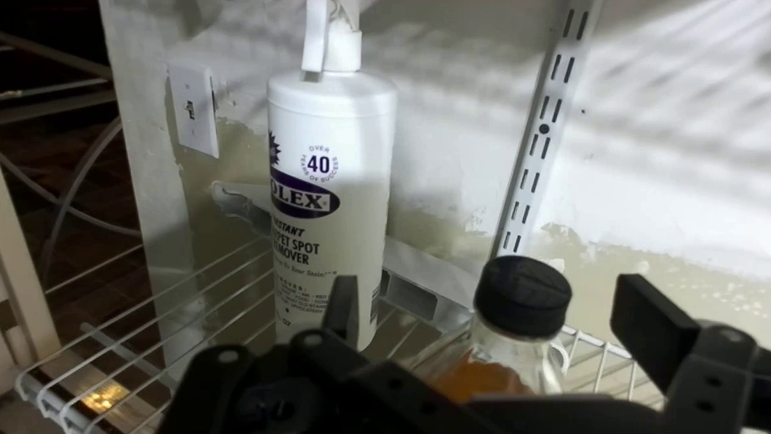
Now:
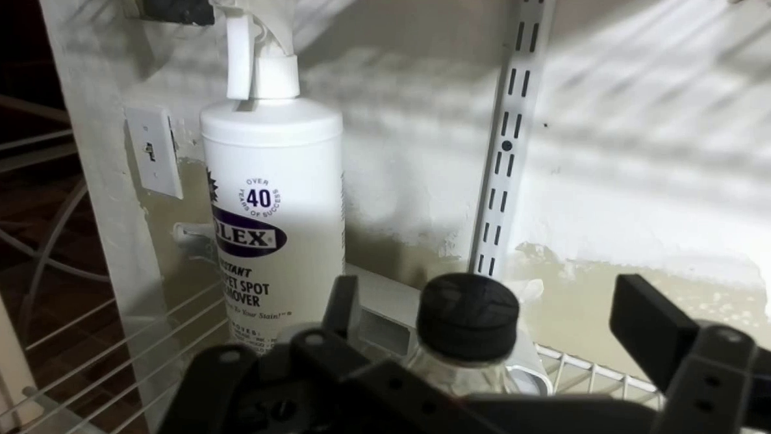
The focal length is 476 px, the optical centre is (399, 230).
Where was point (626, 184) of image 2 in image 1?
[655, 174]
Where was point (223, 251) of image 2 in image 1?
[279, 211]
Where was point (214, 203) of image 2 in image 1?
[275, 165]
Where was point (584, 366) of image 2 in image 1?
[597, 343]
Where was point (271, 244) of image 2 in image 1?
[325, 208]
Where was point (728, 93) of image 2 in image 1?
[765, 93]
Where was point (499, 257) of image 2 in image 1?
[525, 235]
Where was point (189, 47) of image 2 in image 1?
[237, 9]
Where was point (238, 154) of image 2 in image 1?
[303, 121]
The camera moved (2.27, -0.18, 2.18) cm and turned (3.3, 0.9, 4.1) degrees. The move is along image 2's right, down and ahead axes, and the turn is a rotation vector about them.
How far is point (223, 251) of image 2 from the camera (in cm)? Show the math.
Match in image 1: (279, 211)
Lens distortion: small
Without the rotation = (279, 211) rotated by (-3.3, -0.9, -4.1) degrees = (271, 247)
Shift in x = 271 - 223 = 48 px
Pixels from centre = 271 - 399 = -128 px
Depth = (focal length × move right - pixels from centre × move ahead) / shift = (476 × 2.27 - (-128) × 2.18) / 48 = (1080.52 - (-279.04)) / 48 = 1359.56 / 48 = 28.3 cm
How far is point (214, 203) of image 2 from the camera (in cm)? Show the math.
Match in image 1: (275, 165)
Lens distortion: small
Without the rotation = (275, 165) rotated by (-3.3, -0.9, -4.1) degrees = (264, 202)
Shift in x = 264 - 214 = 50 px
Pixels from centre = 264 - 399 = -135 px
Depth = (focal length × move right - pixels from centre × move ahead) / shift = (476 × 2.27 - (-135) × 2.18) / 50 = (1080.52 - (-294.3)) / 50 = 1374.82 / 50 = 27.5 cm
